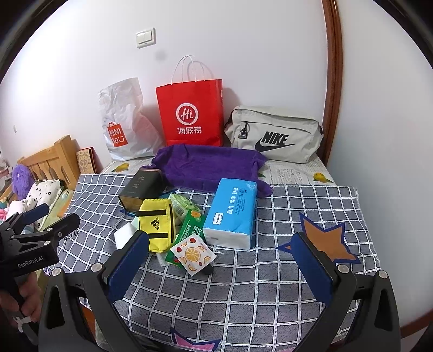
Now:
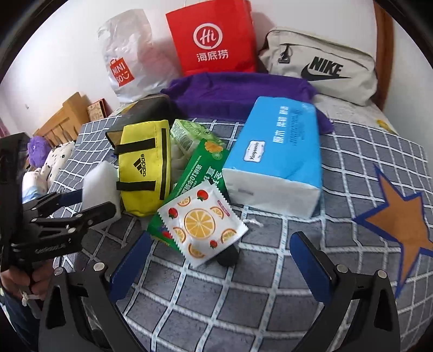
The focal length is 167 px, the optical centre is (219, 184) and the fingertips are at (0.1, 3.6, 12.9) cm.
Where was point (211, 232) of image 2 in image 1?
[198, 258]
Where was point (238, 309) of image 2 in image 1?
[216, 294]
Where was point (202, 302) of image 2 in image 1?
[197, 294]
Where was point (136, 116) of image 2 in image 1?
[142, 186]
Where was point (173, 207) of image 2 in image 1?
[178, 246]
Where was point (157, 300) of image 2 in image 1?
[172, 297]
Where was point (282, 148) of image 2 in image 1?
[231, 216]
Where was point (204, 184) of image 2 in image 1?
[193, 235]
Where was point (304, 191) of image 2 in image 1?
[242, 236]
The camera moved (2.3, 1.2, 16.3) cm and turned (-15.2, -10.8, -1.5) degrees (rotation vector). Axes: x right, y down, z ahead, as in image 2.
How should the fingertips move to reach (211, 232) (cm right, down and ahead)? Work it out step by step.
Same point in image 1: (198, 258)
Lens distortion: too large to triangulate
Depth by eye ≈ 14.4 cm
Right of the camera ≈ -0.8 cm
Down from the camera ≈ 4.3 cm
From the fingertips = (right, down, depth) − fingertips = (-0.8, 4.3, 14.4) − (0.1, 3.6, 12.9) = (-0.9, 0.7, 1.5) cm
Would the fingertips close on that exact spot? maybe
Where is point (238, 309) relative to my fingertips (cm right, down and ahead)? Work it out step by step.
Same point in image 1: (216, 294)
Lens distortion: significant, but it mostly cancels in the depth
With the camera's turn undone = (216, 294) rotated by (15.2, 10.8, 1.5) degrees = (244, 240)
Shift in y = 240 − 309 = -69 px
Pixels from centre = 240 − 184 = 56 px
Depth = (focal length × move down − pixels from centre × move ahead) / shift = (167 × 1.2 − 56 × 16.3) / (-69) = (200.4 − 912.8) / (-69) = -712.4 / (-69) = 10.3 cm
Right of the camera ≈ 1.5 cm
Down from the camera ≈ 9.8 cm
From the fingertips = (right, down, depth) − fingertips = (1.5, 9.8, 10.3) − (0.1, 3.6, 12.9) = (1.4, 6.2, -2.6) cm
Would the fingertips close on that exact spot? no
